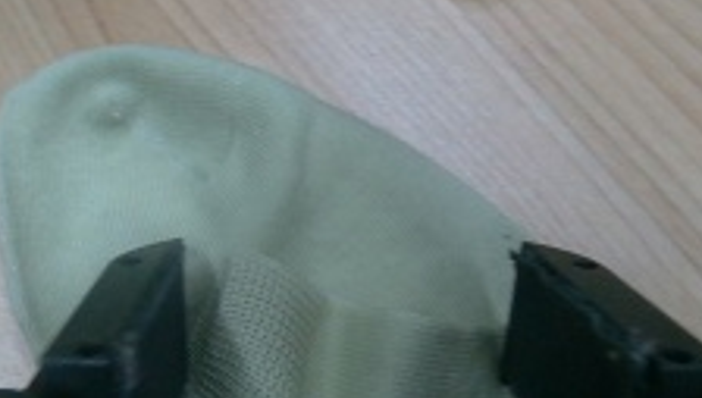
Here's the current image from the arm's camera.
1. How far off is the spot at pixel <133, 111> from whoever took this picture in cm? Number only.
10.2
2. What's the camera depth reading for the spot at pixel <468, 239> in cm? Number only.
10.1
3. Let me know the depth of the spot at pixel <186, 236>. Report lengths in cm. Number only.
9.6
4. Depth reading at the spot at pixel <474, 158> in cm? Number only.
12.7
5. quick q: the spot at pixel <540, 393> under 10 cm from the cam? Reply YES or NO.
YES
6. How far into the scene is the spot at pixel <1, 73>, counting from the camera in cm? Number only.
12.6
